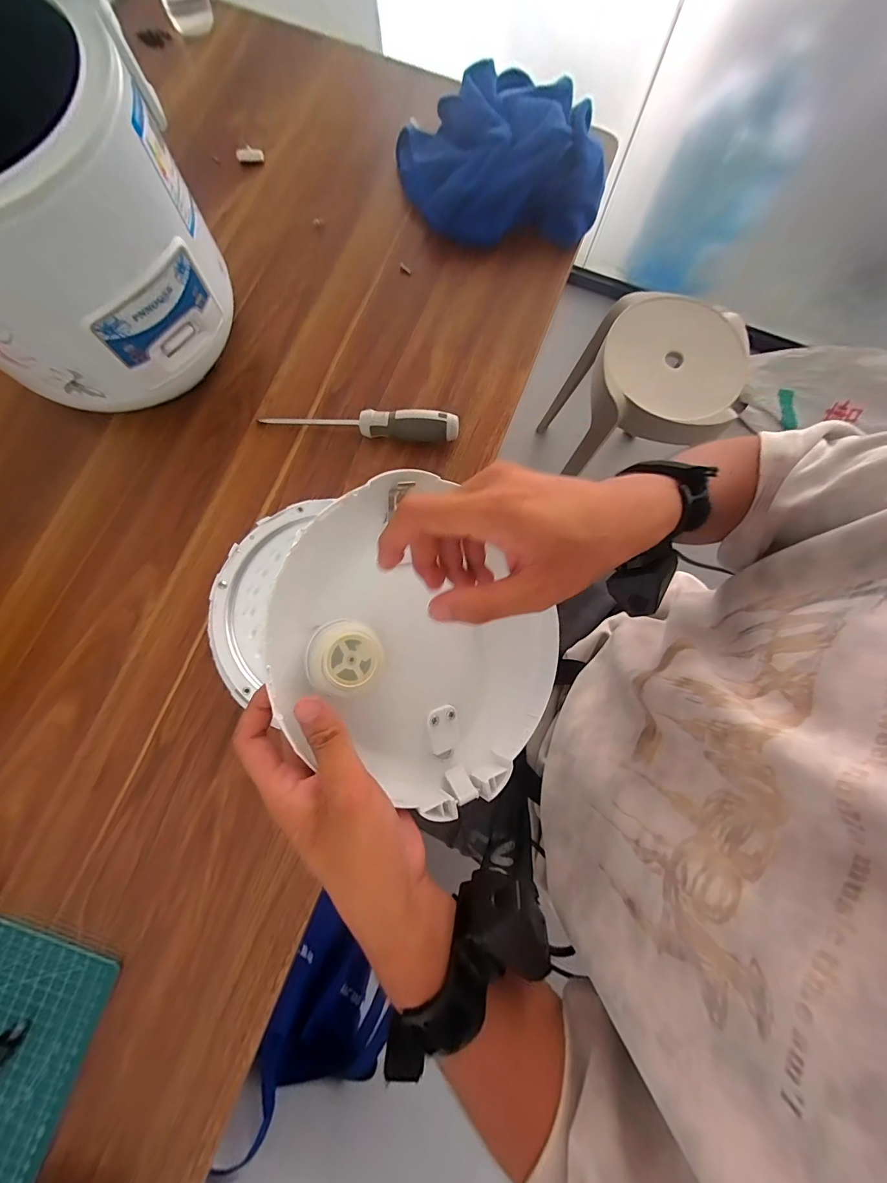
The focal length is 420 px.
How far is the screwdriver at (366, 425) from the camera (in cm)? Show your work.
Opposite edges: (258, 423), (459, 423)
Physical size across the line of sight ≈ 18.2 cm
Size in pixels = 459 - 258 = 201 px
Distance from the camera = focal length * physical size / size in pixels = 420 * 18.2 / 201 = 38.0 cm
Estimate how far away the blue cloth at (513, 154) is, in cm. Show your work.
Opposite edges: (396, 154), (603, 154)
Physical size across the line of sight ≈ 20.8 cm
Size in pixels = 603 - 396 = 207 px
Distance from the camera = focal length * physical size / size in pixels = 420 * 20.8 / 207 = 42.2 cm
